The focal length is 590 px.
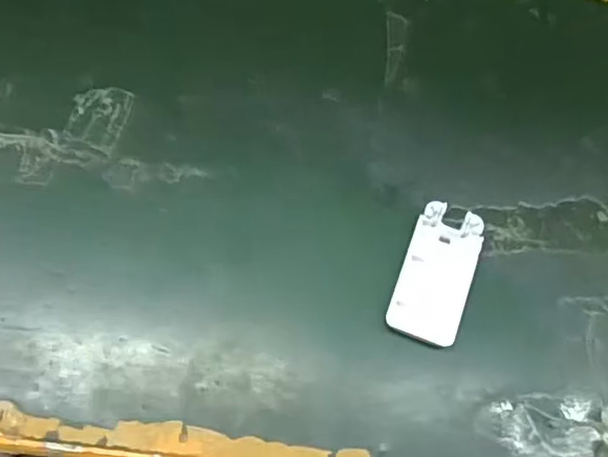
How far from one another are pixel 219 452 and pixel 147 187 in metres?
0.190

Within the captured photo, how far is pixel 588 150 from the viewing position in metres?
0.444

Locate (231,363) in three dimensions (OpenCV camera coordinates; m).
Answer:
(-0.048, 0.088, 0.386)

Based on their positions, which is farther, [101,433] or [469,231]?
[469,231]

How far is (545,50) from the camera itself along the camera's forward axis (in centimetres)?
47.4

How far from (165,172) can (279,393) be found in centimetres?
17.8

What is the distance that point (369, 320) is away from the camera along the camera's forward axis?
389 mm

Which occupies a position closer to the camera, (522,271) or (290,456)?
(290,456)

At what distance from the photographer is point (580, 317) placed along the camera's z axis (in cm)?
39.9

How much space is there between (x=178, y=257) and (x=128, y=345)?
67 mm

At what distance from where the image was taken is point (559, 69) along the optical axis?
1.536 ft

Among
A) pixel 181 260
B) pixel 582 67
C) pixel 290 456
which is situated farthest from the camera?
pixel 582 67

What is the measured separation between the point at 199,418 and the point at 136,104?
238mm

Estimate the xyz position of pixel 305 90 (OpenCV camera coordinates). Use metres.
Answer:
(0.001, -0.107, 0.460)

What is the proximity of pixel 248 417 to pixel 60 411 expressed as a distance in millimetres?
121

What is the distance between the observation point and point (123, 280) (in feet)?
1.319

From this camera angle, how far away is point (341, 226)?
1.356 feet

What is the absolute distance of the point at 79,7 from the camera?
18.98 inches

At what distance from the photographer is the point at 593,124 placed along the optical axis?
0.452 meters

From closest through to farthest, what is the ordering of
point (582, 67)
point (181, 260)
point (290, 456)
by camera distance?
point (290, 456) → point (181, 260) → point (582, 67)

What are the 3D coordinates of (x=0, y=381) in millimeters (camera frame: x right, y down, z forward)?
(-197, 99, 383)

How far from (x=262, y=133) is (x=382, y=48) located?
4.83 inches

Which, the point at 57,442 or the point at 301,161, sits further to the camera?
the point at 301,161
